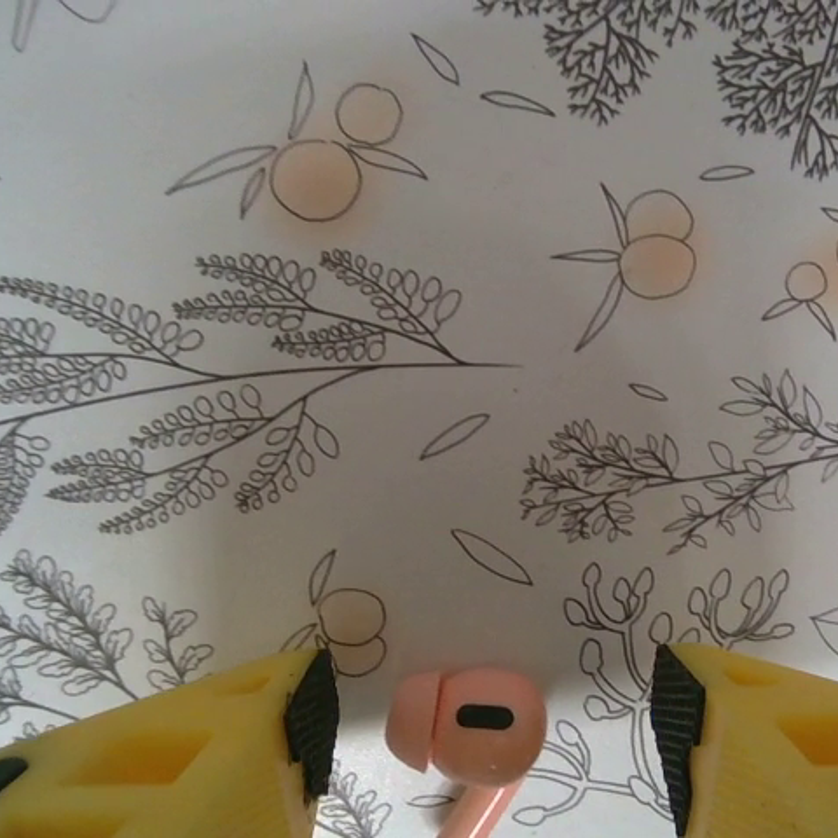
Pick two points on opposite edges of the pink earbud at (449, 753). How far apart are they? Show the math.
Physical span ≈ 2.0 cm
Endpoints: (393, 753), (538, 753)
Span in pixels = 538 - 393 = 145 px
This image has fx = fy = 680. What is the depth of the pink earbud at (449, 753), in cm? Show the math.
Depth = focal length · physical span / span in pixels = 680 · 2.0 / 145 = 9.4 cm
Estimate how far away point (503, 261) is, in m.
0.093
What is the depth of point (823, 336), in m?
0.100
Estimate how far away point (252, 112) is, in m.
0.087
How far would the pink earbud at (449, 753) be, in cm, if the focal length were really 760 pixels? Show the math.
Depth = focal length · physical span / span in pixels = 760 · 2.0 / 145 = 10.5 cm
